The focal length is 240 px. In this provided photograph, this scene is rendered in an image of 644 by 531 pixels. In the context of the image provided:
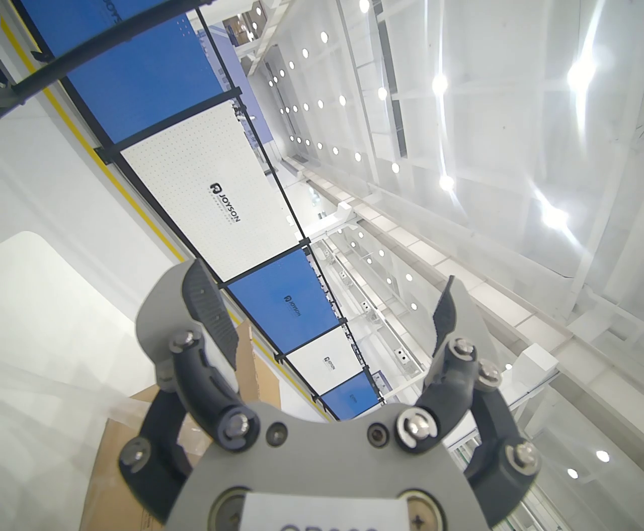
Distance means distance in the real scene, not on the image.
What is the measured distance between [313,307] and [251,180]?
5.775 ft

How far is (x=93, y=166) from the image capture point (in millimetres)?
1575

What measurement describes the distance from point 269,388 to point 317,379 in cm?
379.0

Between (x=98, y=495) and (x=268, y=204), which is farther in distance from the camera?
(x=268, y=204)

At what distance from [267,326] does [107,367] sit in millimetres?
2825

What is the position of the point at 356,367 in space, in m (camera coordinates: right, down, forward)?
(0.488, 1.783, 4.186)

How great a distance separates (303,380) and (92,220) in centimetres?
347.8

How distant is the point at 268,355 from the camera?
3181 mm

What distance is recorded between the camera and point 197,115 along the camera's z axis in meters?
1.82

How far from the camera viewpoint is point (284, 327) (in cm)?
321.9

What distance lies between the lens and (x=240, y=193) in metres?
2.22

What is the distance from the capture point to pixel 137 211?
185.3cm

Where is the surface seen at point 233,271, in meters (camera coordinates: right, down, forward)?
(-1.029, 0.062, 2.568)

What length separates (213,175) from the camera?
6.771ft

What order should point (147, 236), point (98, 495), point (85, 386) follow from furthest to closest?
point (147, 236)
point (85, 386)
point (98, 495)

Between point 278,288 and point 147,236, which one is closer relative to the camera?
point 147,236

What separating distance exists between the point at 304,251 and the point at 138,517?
2.57 m

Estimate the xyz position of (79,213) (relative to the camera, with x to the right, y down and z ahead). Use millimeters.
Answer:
(-1429, -297, 1287)

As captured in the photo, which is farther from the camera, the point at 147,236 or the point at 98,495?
the point at 147,236

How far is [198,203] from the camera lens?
212.9cm

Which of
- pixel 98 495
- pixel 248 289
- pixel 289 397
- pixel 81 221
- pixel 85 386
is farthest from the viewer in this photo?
pixel 289 397

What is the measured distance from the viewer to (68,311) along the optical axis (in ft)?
1.22

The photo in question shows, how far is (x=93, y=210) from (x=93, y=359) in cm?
156.1
